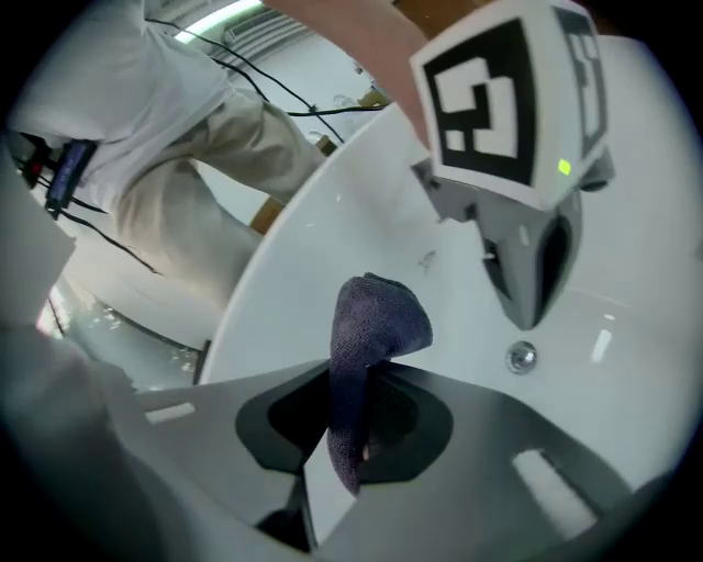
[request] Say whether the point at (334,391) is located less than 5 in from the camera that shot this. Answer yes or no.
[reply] Yes
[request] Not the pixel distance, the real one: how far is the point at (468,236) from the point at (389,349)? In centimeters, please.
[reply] 23.6
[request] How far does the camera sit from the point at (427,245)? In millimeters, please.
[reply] 230
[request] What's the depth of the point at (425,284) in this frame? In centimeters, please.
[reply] 24.9
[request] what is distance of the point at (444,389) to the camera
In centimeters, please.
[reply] 5.9
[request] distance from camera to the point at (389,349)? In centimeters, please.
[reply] 9.2
